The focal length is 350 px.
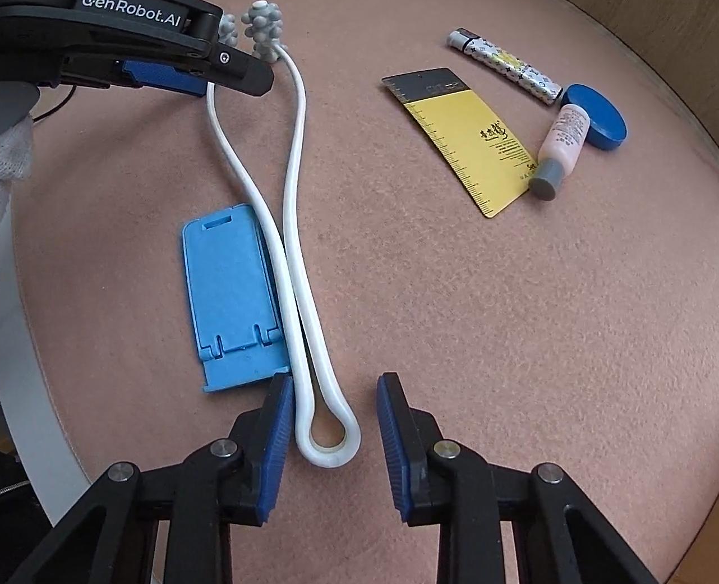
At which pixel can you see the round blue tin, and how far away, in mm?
(597,118), 150 mm

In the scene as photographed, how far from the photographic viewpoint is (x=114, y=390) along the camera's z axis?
11.7 cm

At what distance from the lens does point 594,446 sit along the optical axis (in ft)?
0.38

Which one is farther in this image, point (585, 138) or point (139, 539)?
point (585, 138)

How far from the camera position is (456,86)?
0.16 metres

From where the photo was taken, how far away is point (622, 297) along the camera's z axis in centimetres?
13.2

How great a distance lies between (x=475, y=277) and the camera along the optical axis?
0.436 feet

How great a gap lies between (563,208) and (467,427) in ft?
0.36

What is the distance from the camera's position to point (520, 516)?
0.06 m

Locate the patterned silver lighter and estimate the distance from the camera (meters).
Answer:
(507, 65), 0.160 meters

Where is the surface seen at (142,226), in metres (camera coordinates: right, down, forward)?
(-0.101, -0.031, 0.137)

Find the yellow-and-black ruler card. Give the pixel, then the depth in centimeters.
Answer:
(468,146), 14.9 centimeters

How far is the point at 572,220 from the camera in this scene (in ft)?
0.47

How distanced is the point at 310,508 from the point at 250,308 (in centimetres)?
7.9

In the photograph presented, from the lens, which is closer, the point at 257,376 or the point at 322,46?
the point at 257,376

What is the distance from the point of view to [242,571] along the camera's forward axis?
0.10 metres

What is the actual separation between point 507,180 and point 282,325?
11.8 centimetres

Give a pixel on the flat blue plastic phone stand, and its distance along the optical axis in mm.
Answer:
(232, 303), 124 mm

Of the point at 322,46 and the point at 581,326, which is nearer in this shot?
the point at 581,326

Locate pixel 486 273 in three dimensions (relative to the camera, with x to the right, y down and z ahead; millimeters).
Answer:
(52, -7, 134)

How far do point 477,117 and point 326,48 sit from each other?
9.9cm
